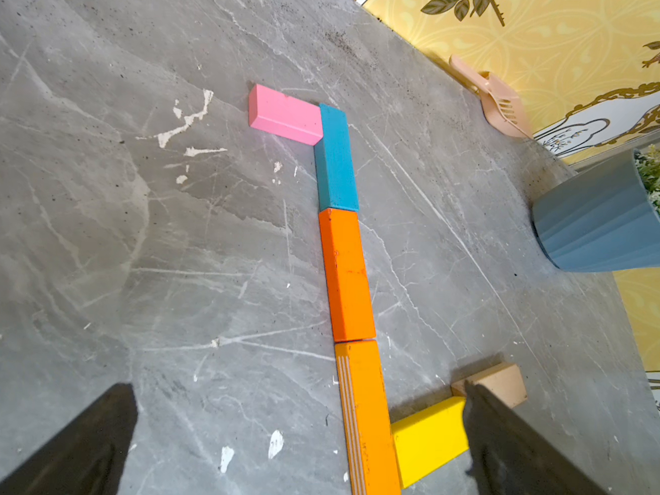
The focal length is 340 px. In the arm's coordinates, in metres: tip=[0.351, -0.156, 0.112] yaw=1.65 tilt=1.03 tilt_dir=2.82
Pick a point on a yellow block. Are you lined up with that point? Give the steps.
Yellow block: at (428, 434)
Spot straight below the gripper: (184, 393)
Offset right in the picture ≈ 0.168 m
Offset up in the picture ≈ -0.026 m
Picture right, in the arm's axes = (cos(yaw), sin(yaw)) = (cos(1.65), sin(1.65)) = (-0.079, 0.997)
Picture up, in the arm's axes = (-sin(yaw), cos(yaw)) = (-0.997, -0.079)
Move = offset right × picture right + offset up × picture up = 0.168 × (-0.079, 0.997) + (-0.026) × (-0.997, -0.079) = (0.013, 0.170) m
New position = tip + move = (0.351, -0.156) + (0.013, 0.170) = (0.364, 0.014) m
Length of the move = √(0.013² + 0.170²) = 0.170 m
Lined up (within 0.02 m)? 0.170 ≥ 0.02, so no
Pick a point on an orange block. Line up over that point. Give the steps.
Orange block: at (372, 455)
Spot straight below the gripper: (184, 393)
Offset right in the picture ≈ 0.116 m
Offset up in the picture ≈ -0.033 m
Picture right, in the arm's axes = (cos(yaw), sin(yaw)) = (cos(1.65), sin(1.65)) = (-0.079, 0.997)
Picture up, in the arm's axes = (-sin(yaw), cos(yaw)) = (-0.997, -0.079)
Move = offset right × picture right + offset up × picture up = 0.116 × (-0.079, 0.997) + (-0.033) × (-0.997, -0.079) = (0.024, 0.118) m
New position = tip + move = (0.351, -0.156) + (0.024, 0.118) = (0.375, -0.038) m
Length of the move = √(0.024² + 0.118²) = 0.120 m
Lined up already (within 0.02 m)? 0.120 ≥ 0.02, so no
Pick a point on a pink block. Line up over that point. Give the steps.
Pink block: at (281, 114)
Spot straight below the gripper: (184, 393)
Offset right in the picture ≈ 0.045 m
Offset up in the picture ≈ 0.178 m
Picture right, in the arm's axes = (cos(yaw), sin(yaw)) = (cos(1.65), sin(1.65)) = (-0.079, 0.997)
Picture up, in the arm's axes = (-sin(yaw), cos(yaw)) = (-0.997, -0.079)
Move = offset right × picture right + offset up × picture up = 0.045 × (-0.079, 0.997) + 0.178 × (-0.997, -0.079) = (-0.181, 0.031) m
New position = tip + move = (0.351, -0.156) + (-0.181, 0.031) = (0.170, -0.125) m
Length of the move = √((-0.181)² + 0.031²) = 0.184 m
Lined up already (within 0.02 m)? 0.184 ≥ 0.02, so no
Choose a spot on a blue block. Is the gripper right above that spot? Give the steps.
Blue block: at (332, 151)
Spot straight below the gripper: (184, 393)
Offset right in the picture ≈ 0.093 m
Offset up in the picture ≈ 0.164 m
Picture right, in the arm's axes = (cos(yaw), sin(yaw)) = (cos(1.65), sin(1.65)) = (-0.079, 0.997)
Picture up, in the arm's axes = (-sin(yaw), cos(yaw)) = (-0.997, -0.079)
Move = offset right × picture right + offset up × picture up = 0.093 × (-0.079, 0.997) + 0.164 × (-0.997, -0.079) = (-0.171, 0.080) m
New position = tip + move = (0.351, -0.156) + (-0.171, 0.080) = (0.180, -0.076) m
Length of the move = √((-0.171)² + 0.080²) = 0.189 m
Lined up (within 0.02 m)? 0.189 ≥ 0.02, so no
